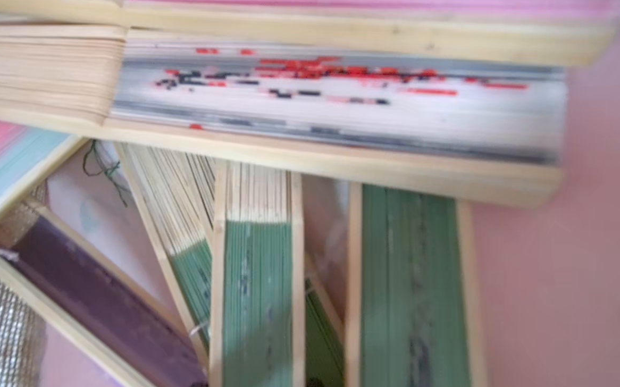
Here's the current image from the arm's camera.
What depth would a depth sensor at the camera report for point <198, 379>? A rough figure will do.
around 10 cm
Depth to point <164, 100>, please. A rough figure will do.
around 9 cm
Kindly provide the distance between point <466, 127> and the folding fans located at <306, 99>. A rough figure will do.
around 3 cm
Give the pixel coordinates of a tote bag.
I don't see a tote bag.
